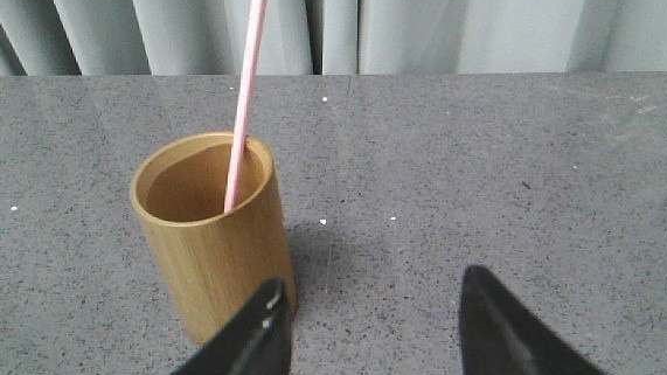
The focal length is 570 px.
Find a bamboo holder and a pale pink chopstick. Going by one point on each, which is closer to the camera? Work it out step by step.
Bamboo holder: at (214, 254), depth ≈ 31.1 cm
Pale pink chopstick: at (258, 5), depth ≈ 34.2 cm
Depths: 31.1 < 34.2
Closer to the camera: bamboo holder
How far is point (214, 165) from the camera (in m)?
0.370
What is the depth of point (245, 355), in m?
0.082
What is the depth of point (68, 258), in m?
0.454
